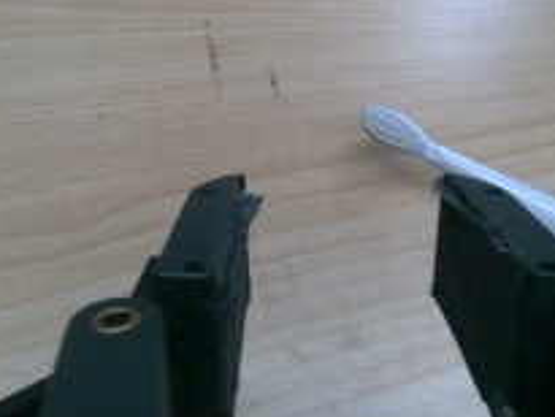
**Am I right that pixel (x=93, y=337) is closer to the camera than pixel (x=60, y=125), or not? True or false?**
true

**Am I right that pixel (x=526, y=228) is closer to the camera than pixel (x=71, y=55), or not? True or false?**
true

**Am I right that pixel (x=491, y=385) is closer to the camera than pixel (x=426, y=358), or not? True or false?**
true

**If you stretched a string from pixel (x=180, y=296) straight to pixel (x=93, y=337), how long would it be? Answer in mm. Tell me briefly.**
Estimated: 12 mm.

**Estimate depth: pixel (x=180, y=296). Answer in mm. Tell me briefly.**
About 76 mm from the camera.

